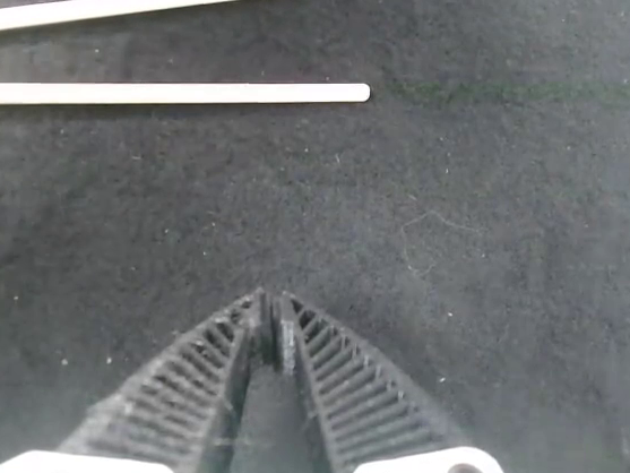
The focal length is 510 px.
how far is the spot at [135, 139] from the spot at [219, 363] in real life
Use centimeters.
I'd say 8.9 cm.
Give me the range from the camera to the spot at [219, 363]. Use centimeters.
Close to 10.3 cm.
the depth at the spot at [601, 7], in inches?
I'd say 8.3 in.
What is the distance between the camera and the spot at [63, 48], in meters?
Estimated at 0.164 m.
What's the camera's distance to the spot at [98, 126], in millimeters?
Around 161 mm.
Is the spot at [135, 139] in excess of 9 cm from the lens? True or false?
true
